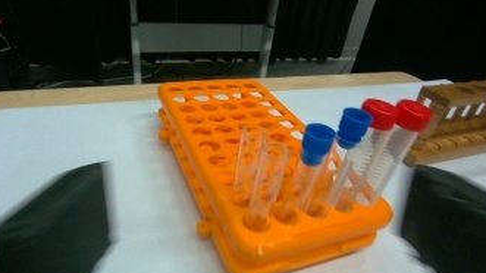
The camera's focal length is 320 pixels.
In a vertically flipped version of this photo, is the short blue-capped tube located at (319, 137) on the left or right?
a. right b. left
a. right
Sorting the image centre and the short blue-capped tube by x descending, which comes first, the object or the centre?
a. the object b. the centre
a. the object
